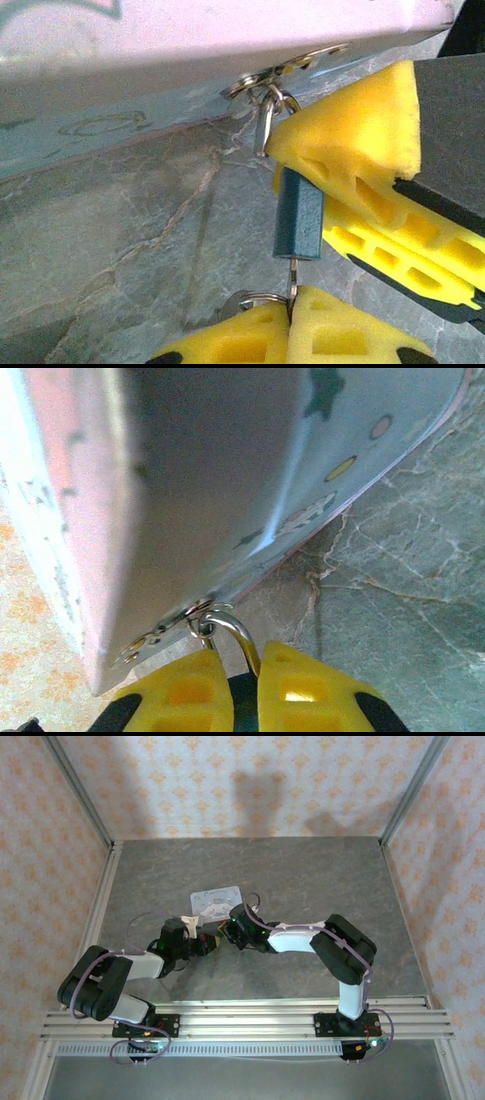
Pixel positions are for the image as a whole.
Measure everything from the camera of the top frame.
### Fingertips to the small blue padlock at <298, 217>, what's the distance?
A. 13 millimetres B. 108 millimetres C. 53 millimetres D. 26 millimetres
D. 26 millimetres

